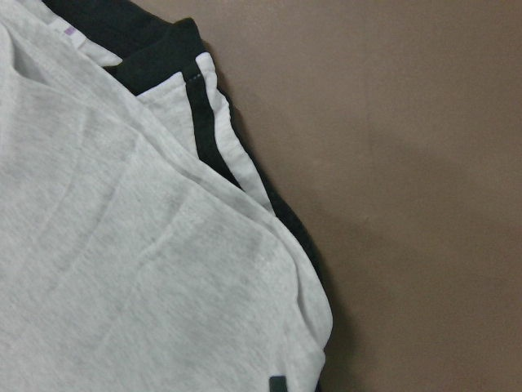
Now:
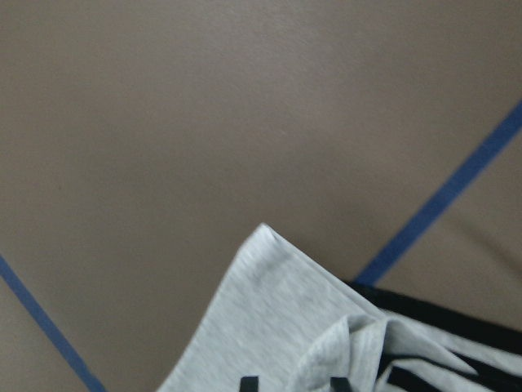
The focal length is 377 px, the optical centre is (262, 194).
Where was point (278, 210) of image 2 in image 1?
out of view
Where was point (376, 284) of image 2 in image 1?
out of view
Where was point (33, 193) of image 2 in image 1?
out of view
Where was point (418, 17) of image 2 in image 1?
out of view
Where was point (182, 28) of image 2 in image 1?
out of view
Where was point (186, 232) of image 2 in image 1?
out of view
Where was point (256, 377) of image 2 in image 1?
out of view
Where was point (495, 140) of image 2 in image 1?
out of view
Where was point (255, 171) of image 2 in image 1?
out of view
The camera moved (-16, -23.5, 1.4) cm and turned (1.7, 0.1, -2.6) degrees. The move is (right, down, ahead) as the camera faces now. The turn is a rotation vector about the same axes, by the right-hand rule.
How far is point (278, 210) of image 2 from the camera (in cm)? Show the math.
Match in image 1: out of view, so can't triangulate
Estimated depth ~ 22.4 cm
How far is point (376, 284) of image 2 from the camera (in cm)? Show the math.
Match in image 1: out of view, so can't triangulate
Estimated depth ~ 20.8 cm
